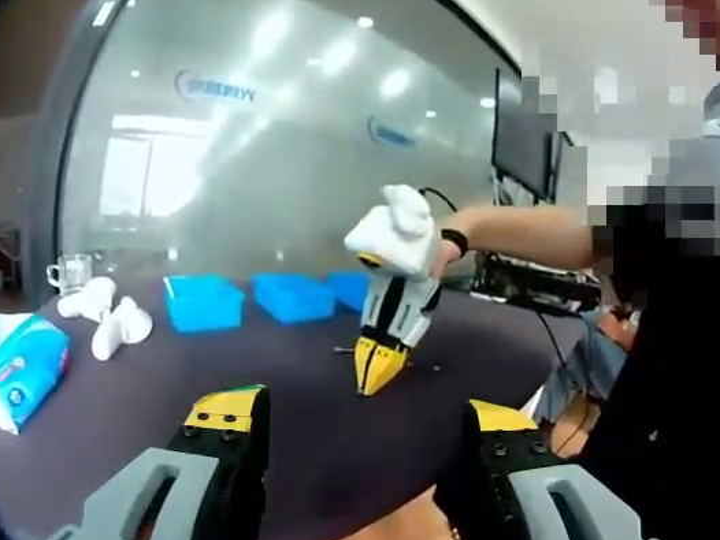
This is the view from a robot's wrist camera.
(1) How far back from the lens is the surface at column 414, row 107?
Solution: 40.3 inches.
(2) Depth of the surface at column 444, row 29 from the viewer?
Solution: 40.7 inches.
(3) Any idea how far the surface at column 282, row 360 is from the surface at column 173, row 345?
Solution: 6.3 inches.
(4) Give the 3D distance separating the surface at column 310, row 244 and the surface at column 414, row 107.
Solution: 27.5 inches.
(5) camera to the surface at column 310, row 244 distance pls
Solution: 34.7 inches.
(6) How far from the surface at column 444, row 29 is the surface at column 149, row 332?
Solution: 64.9 inches.
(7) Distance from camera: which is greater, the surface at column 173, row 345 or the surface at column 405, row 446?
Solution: The surface at column 173, row 345.
